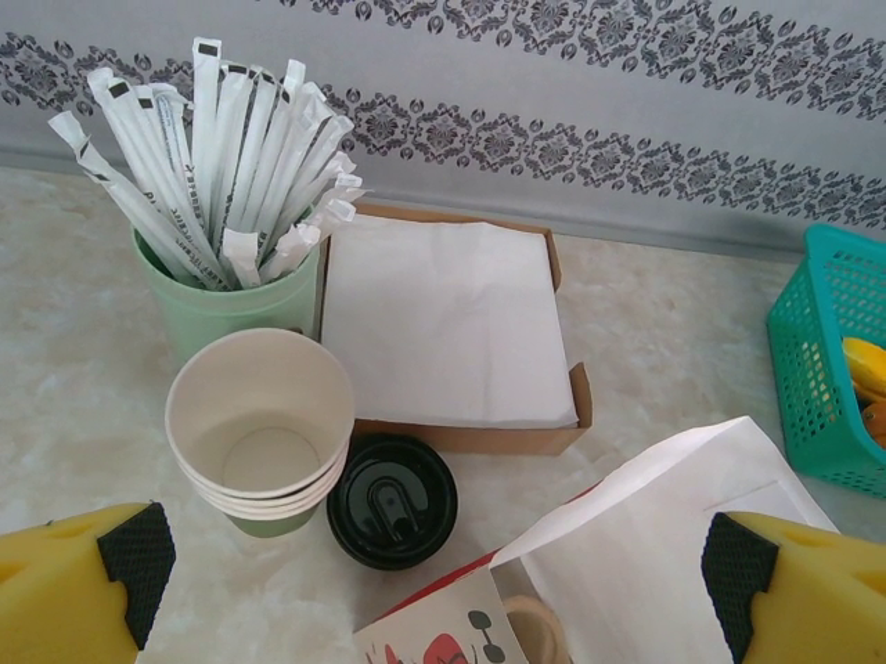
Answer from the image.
gap fingertips the black lid (millimeters): 305
